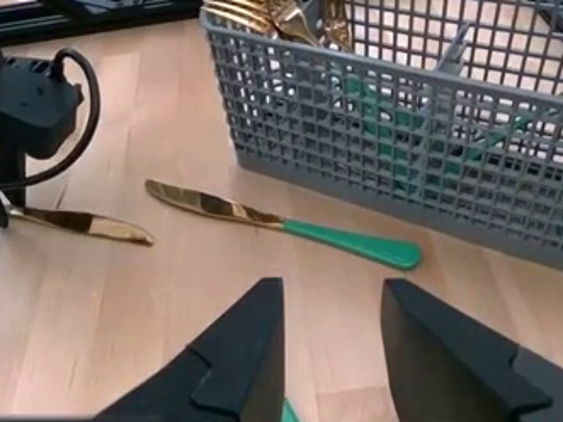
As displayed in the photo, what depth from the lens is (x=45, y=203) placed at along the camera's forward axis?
46.9 centimetres

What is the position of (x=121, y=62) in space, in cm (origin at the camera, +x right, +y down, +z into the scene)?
(-17.8, -16.6, 61.8)

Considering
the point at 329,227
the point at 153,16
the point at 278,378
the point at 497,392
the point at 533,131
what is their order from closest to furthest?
the point at 497,392 < the point at 278,378 < the point at 533,131 < the point at 329,227 < the point at 153,16

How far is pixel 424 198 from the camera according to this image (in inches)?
15.11

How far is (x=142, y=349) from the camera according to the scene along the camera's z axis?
36.0 cm

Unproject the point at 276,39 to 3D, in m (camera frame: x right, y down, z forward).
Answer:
(-0.003, -0.108, 0.351)

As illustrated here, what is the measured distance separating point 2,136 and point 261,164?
189mm

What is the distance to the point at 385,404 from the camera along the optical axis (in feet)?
1.044

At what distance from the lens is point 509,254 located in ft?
1.246

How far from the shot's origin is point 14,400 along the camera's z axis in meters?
0.343

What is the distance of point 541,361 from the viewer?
0.071m

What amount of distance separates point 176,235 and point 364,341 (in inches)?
6.59

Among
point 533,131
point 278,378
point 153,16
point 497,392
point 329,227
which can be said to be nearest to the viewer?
point 497,392

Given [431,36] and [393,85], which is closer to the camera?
[393,85]

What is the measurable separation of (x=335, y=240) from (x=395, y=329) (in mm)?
305

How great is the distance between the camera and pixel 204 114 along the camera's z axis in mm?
533

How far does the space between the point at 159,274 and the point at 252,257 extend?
0.226 feet

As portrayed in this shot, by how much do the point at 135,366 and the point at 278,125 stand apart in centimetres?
19.3

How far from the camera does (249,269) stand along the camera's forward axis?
39.6 centimetres

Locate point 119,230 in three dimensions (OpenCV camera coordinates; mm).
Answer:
(-126, 15, 434)

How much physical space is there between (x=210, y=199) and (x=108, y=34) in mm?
339

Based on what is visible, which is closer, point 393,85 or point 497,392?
point 497,392
